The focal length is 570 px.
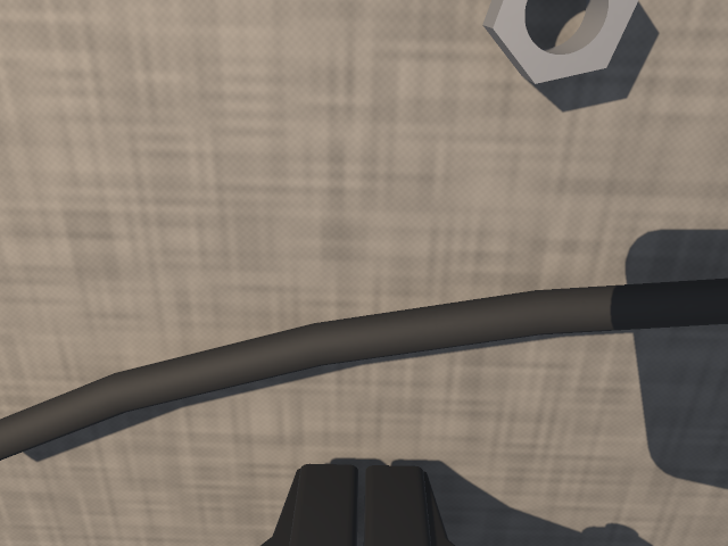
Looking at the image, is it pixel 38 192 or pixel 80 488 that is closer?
pixel 38 192

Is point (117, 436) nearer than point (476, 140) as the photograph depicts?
No

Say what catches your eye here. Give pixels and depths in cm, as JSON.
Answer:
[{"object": "nut", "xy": [567, 55], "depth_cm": 6.0}]

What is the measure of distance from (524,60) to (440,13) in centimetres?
1.2

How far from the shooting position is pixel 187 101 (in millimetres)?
69

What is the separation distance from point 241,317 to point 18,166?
0.113ft

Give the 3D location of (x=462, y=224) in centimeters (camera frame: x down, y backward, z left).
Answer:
(-0.6, -7.5, -1.3)

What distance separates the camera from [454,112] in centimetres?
6.9

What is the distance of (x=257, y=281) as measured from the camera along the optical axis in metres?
0.080

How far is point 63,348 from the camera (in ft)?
0.281

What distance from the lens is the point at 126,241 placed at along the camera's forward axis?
0.078m

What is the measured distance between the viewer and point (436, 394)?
0.088 metres

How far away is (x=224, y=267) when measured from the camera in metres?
0.079

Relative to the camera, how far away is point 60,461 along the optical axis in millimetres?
96

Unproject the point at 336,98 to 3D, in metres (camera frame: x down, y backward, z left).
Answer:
(-0.021, -0.069, 0.003)

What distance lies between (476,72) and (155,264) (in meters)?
0.049
